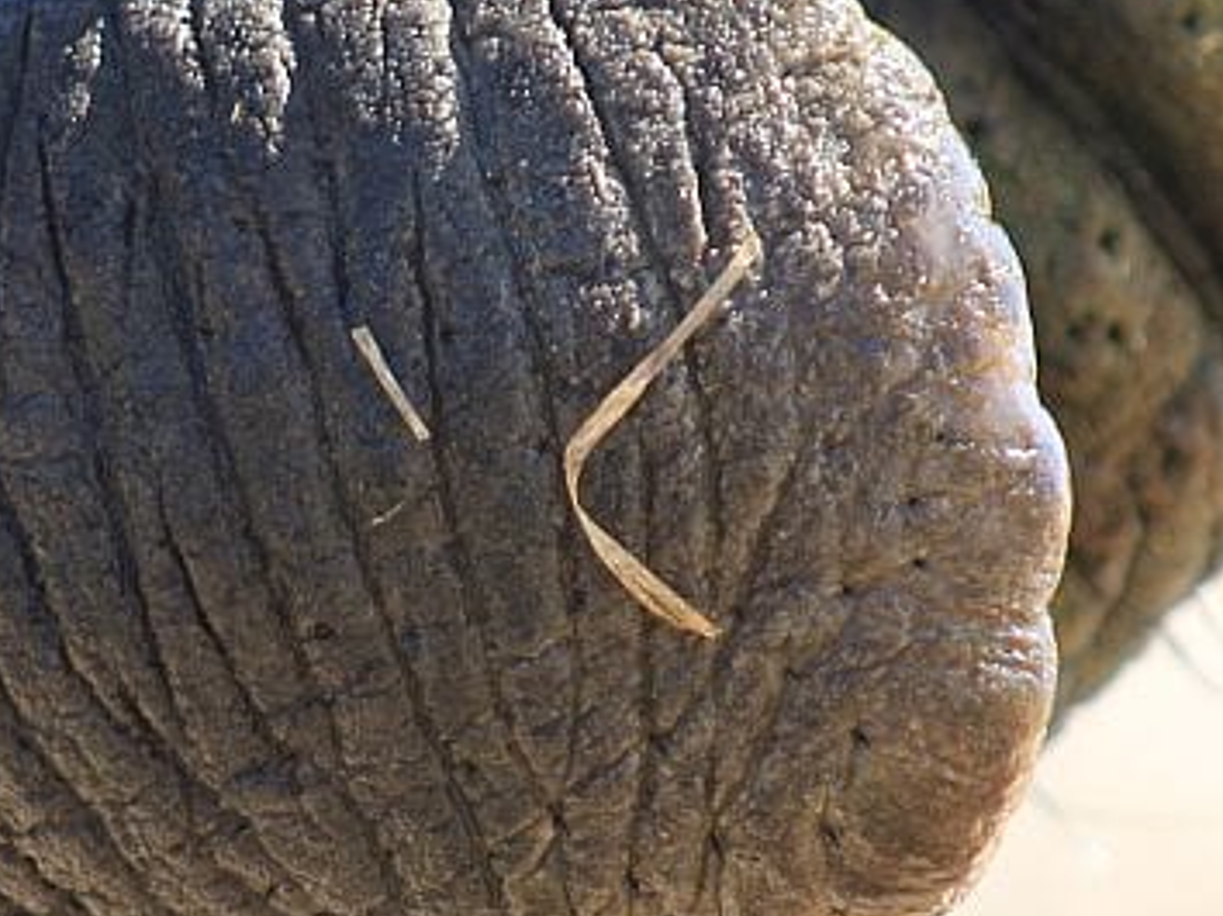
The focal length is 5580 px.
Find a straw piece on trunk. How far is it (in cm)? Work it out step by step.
Position in the image: (616, 416)
Edges: (623, 589), (741, 236)
Size in pixels = sqrt((741 - 623)^2 + (589 - 236)^2) = 372 px
True size: about 3.6 cm
Depth = focal length * true size / size in pixels = 5580 * 3.6 / 372 = 54.0 cm
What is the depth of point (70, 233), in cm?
55.2
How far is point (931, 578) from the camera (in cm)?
53.7
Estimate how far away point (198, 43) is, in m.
0.559
